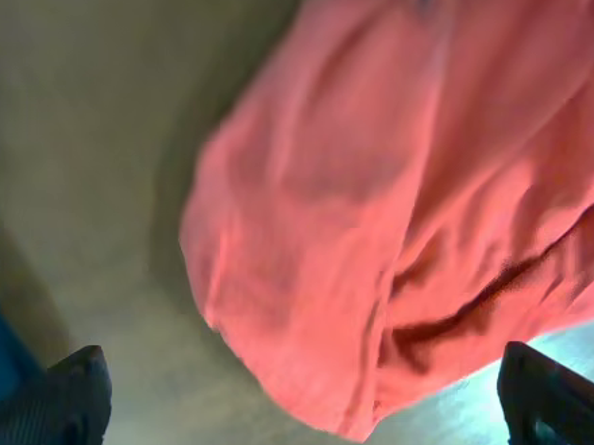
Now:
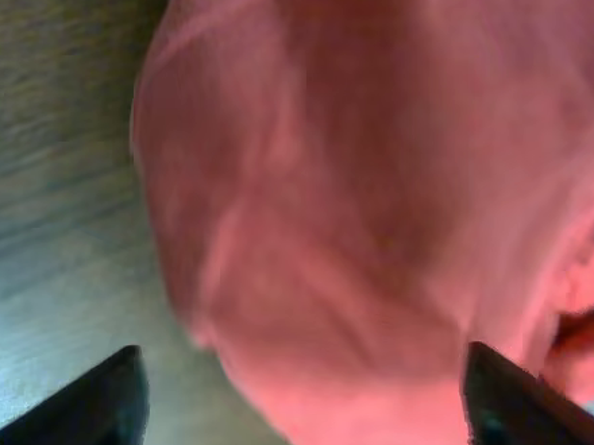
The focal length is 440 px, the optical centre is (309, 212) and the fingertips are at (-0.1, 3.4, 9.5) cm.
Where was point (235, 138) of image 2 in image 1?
[218, 234]
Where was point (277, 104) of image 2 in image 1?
[233, 220]
